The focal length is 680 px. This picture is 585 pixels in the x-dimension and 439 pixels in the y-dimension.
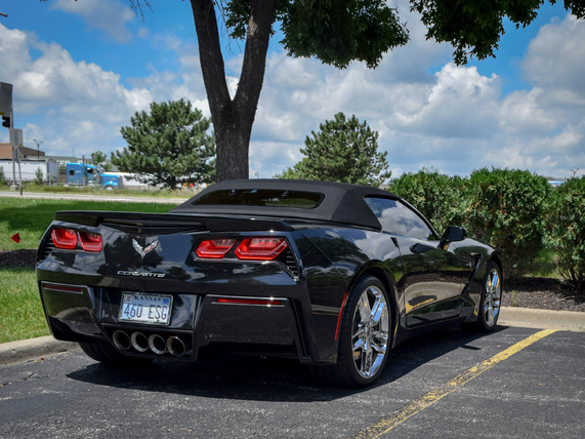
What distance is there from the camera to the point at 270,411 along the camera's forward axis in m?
3.96

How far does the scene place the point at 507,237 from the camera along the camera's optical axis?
31.8 ft

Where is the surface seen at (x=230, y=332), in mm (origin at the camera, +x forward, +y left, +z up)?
(3981, 367, -665)

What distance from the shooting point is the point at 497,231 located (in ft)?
31.7

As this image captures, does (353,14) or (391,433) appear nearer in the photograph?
(391,433)

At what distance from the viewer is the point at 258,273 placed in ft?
12.9

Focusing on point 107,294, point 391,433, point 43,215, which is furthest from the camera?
point 43,215

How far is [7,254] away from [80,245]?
877cm

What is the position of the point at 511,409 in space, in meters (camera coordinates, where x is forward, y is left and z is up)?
(4.10, -1.32, -1.15)

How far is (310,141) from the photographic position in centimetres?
5047

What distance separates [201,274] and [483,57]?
40.3 ft

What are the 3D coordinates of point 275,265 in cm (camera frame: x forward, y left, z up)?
(394, 10, -26)

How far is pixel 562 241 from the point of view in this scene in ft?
29.2

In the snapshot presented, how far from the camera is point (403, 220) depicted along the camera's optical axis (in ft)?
18.9

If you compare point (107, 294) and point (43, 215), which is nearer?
point (107, 294)

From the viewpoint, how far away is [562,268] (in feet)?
30.2

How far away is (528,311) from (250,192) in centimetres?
425

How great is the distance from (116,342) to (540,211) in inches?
272

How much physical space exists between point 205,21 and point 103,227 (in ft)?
25.4

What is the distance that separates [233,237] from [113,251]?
0.81m

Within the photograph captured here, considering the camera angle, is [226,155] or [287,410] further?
[226,155]

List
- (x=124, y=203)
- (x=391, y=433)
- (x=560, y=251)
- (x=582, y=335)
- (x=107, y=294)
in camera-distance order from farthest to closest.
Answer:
1. (x=124, y=203)
2. (x=560, y=251)
3. (x=582, y=335)
4. (x=107, y=294)
5. (x=391, y=433)

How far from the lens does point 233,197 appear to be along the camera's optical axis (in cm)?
565
